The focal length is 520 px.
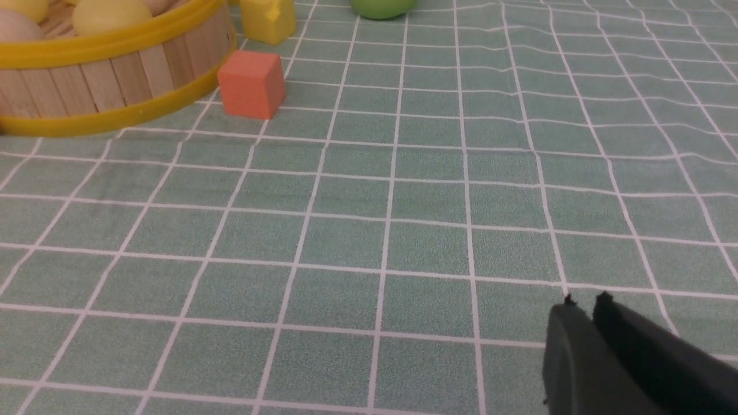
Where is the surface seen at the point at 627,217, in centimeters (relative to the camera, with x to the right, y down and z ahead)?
(14.1, 0.0, 30.0)

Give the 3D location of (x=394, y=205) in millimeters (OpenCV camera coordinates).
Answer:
(8, -7, 314)

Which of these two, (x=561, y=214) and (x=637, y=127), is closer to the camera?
(x=561, y=214)

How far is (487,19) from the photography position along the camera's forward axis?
1.646 ft

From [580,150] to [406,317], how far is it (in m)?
0.177

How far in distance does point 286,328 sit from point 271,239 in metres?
0.066

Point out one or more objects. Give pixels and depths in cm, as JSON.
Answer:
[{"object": "basket", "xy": [103, 81], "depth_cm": 35.2}]

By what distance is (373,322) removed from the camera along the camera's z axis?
0.825 feet

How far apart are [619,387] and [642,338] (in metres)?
0.015

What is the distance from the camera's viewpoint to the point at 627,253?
0.906 feet

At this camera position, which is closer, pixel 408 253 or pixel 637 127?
pixel 408 253

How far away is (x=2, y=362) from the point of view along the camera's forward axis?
0.806 ft

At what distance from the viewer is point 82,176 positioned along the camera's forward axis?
342 millimetres

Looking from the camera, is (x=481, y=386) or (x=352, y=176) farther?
(x=352, y=176)

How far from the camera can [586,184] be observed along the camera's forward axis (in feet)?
1.047

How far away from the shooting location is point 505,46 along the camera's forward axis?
454 millimetres

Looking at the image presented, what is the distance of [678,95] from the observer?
40.4cm

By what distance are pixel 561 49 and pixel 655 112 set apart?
103mm
